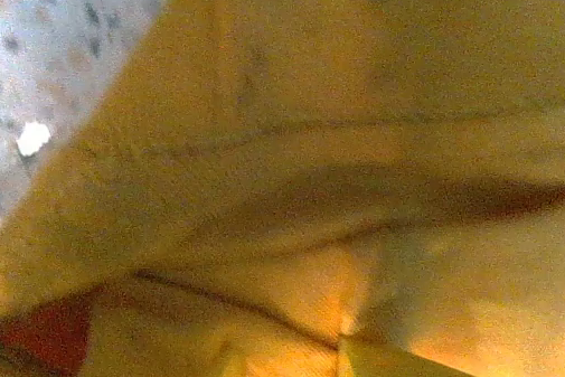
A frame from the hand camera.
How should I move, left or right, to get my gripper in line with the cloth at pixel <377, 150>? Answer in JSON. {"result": "right"}
